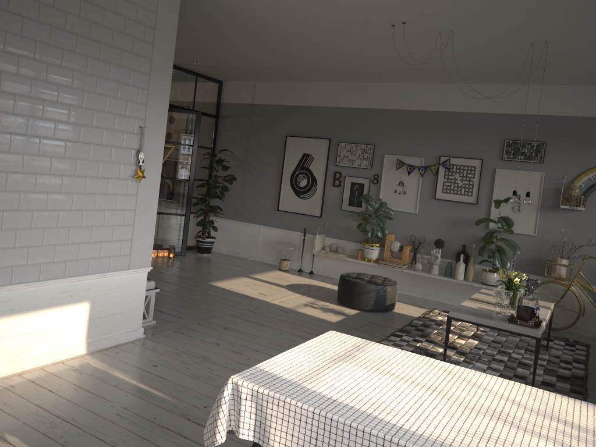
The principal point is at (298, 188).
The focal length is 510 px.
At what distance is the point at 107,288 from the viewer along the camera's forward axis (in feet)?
13.0

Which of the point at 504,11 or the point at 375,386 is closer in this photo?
the point at 375,386

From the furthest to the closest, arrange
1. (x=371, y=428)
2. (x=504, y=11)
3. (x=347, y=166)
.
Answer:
(x=347, y=166) → (x=504, y=11) → (x=371, y=428)

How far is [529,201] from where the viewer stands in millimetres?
4734

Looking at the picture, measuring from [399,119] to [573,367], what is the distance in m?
3.93

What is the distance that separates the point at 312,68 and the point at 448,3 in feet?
10.7

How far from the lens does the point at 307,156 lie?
8.19 metres

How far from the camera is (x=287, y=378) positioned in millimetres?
1836

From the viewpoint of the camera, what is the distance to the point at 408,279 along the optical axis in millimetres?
7324

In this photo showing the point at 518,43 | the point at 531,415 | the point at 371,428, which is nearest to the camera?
the point at 371,428

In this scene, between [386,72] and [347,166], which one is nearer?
[386,72]

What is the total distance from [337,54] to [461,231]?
115 inches

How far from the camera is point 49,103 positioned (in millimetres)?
3362

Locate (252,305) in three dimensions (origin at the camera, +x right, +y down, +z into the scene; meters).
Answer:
(-0.50, 1.31, 5.75)

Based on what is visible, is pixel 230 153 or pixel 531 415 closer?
pixel 531 415

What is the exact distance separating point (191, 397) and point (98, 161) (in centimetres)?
178

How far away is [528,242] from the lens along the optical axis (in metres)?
6.56

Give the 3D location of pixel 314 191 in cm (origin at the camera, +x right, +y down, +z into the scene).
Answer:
(25, 5, 811)

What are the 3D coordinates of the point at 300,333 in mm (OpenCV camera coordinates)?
(20, 1390, 4941)

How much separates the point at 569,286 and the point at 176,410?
4.95 metres

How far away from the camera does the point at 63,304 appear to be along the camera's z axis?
366cm

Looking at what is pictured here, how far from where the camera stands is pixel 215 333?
4640 millimetres

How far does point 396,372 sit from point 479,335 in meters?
3.92
